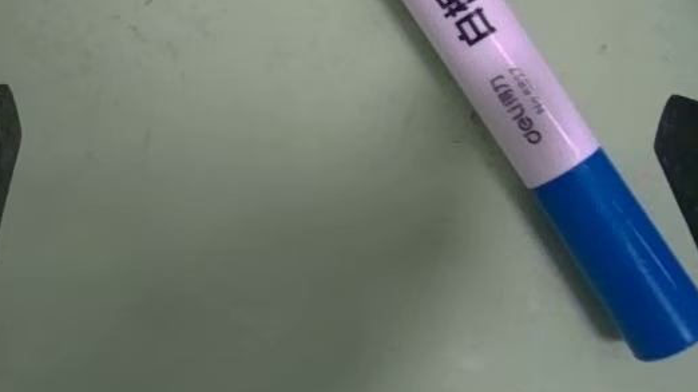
The maximum extent of the blue cap seen at <629, 266> is roughly 3.8 cm.
To grasp the blue cap seen at <629, 266>, the gripper must open about 1.5 cm.
Looking through the camera, the blue cap seen at <629, 266> is about 15.5 cm away.
